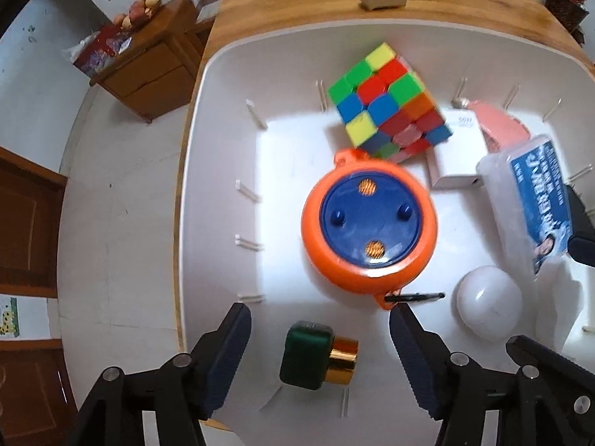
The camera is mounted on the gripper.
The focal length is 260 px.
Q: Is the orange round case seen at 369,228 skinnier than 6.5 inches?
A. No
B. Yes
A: B. Yes
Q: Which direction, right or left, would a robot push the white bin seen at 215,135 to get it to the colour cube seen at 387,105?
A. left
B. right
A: B. right
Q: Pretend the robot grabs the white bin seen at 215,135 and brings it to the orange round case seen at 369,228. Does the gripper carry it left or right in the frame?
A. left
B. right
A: B. right
